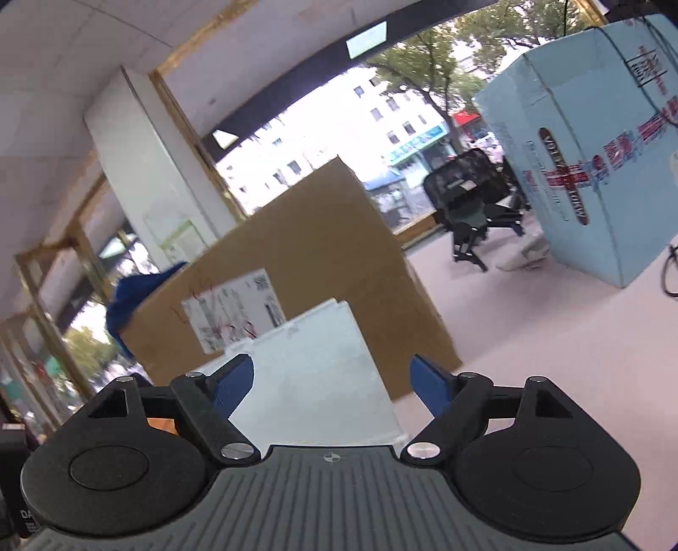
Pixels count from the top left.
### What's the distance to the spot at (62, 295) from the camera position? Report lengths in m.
3.191

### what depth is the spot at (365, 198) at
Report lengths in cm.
31.8

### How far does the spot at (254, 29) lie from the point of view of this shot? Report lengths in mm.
2050

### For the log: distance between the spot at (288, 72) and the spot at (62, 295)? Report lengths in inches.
163.8

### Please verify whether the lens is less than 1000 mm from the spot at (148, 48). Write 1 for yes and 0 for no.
0

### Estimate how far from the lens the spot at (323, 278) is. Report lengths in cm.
34.6

